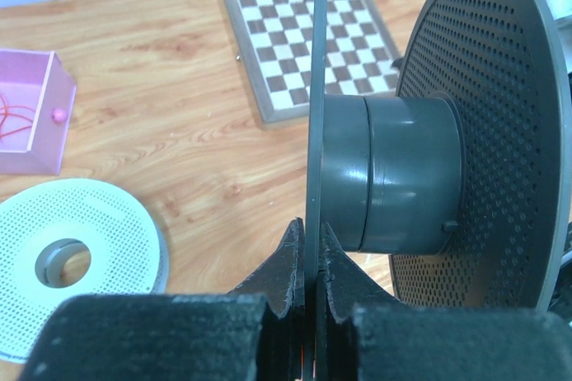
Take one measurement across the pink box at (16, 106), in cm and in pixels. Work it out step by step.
Real size ≈ 16.2 cm
Endpoints: (15, 173), (17, 50)
Size in pixels = √((17 − 15)² + (173 − 50)²) = 123 px
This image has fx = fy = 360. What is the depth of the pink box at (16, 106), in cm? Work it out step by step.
Depth = focal length × real size ÷ size in pixels = 360 × 16.2 ÷ 123 = 47.4 cm
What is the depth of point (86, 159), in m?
0.499
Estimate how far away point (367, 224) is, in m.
0.154
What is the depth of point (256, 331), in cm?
3.3
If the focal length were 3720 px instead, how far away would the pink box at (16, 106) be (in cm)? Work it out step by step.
Depth = focal length × real size ÷ size in pixels = 3720 × 16.2 ÷ 123 = 490.0 cm
